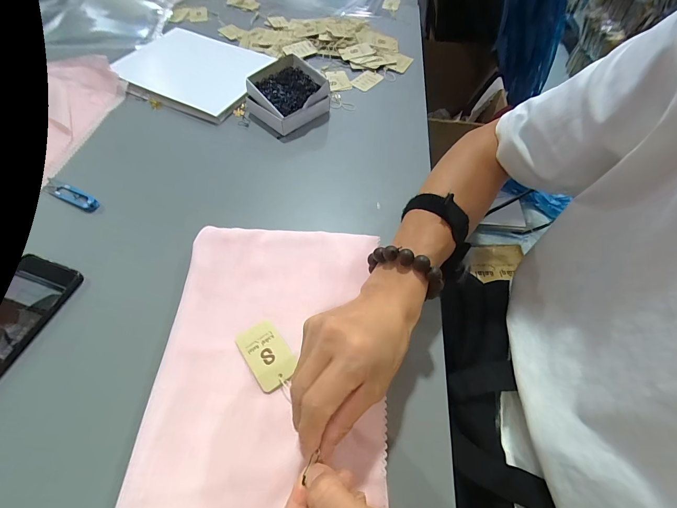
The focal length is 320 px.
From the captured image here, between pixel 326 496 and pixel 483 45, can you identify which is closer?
pixel 326 496

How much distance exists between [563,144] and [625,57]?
0.068 metres

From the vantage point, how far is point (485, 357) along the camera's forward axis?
0.392 meters

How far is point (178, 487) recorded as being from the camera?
25.8 centimetres

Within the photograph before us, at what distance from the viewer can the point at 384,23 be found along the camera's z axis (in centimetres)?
75.7

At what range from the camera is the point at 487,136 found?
33.7cm

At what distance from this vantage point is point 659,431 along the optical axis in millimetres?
216

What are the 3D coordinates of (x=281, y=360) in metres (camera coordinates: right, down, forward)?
(-0.056, 0.106, 0.317)

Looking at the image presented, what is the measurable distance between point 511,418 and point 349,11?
0.907m

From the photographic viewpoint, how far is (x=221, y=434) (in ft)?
0.921

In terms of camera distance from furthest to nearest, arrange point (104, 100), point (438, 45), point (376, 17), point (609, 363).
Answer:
point (438, 45)
point (376, 17)
point (104, 100)
point (609, 363)

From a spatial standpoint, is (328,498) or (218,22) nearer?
(328,498)

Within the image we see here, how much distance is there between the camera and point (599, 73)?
0.830 feet

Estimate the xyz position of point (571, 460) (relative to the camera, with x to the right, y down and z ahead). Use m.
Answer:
(0.200, 0.178, 0.274)

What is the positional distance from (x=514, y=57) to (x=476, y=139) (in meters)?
0.831

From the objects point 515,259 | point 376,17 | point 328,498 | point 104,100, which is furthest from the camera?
point 515,259

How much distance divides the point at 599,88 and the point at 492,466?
352 millimetres

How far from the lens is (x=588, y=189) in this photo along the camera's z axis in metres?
0.278

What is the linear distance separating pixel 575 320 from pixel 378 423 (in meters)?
0.212

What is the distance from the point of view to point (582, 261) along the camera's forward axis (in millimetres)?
299

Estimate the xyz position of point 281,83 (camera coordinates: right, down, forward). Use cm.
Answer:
(-9.5, -28.5, 53.4)

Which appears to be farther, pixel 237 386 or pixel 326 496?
pixel 237 386

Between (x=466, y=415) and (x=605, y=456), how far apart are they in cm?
12.5
